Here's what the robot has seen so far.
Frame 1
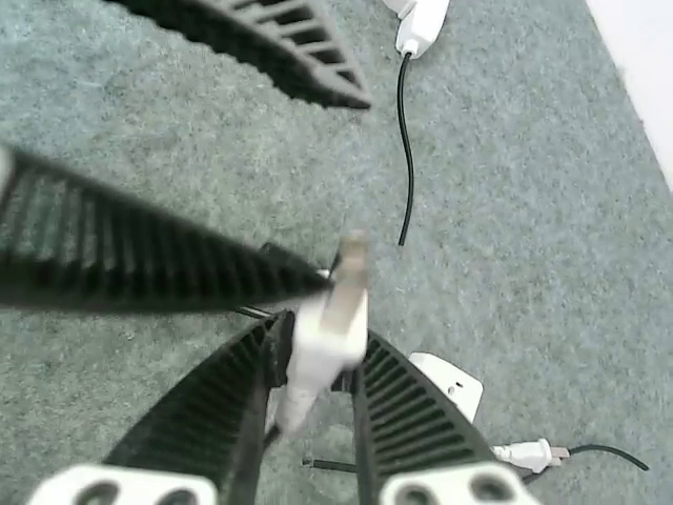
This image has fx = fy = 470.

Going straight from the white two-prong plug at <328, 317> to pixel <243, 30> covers 56 mm.
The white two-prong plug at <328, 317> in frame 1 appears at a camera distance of 99 mm.
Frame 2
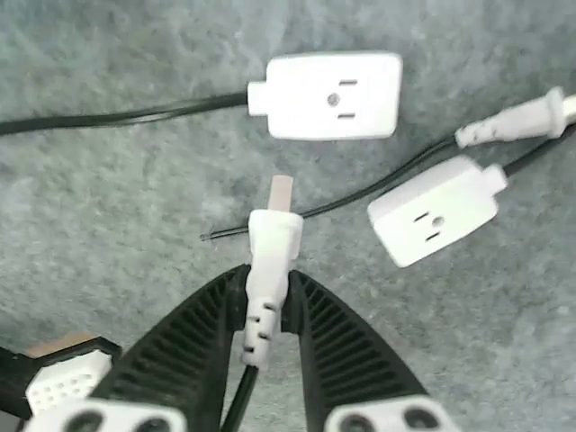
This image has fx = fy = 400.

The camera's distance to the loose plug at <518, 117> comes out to 162 mm.
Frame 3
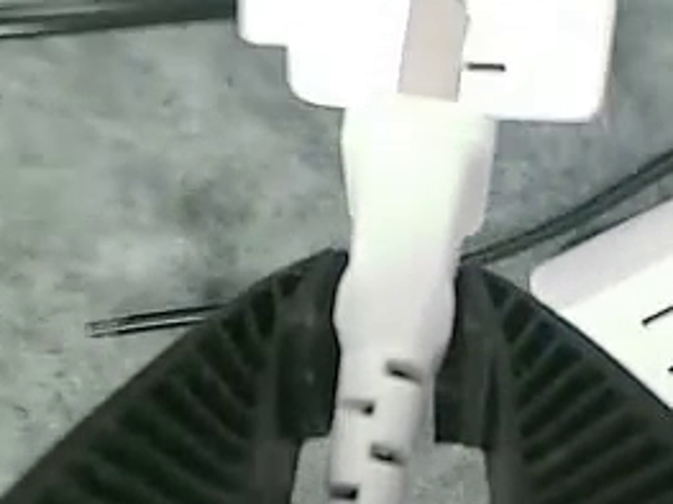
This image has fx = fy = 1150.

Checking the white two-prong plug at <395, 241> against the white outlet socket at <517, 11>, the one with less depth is the white two-prong plug.
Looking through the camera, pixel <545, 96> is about 180 mm away.
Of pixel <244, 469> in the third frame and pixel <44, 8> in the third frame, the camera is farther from pixel <44, 8> in the third frame.
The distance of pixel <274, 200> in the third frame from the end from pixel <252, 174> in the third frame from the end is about 20 mm.
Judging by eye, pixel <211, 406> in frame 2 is 83 mm from the camera.
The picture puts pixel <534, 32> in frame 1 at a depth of 389 mm.
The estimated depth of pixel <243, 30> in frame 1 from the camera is 80 mm.
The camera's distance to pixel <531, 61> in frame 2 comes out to 164 mm.
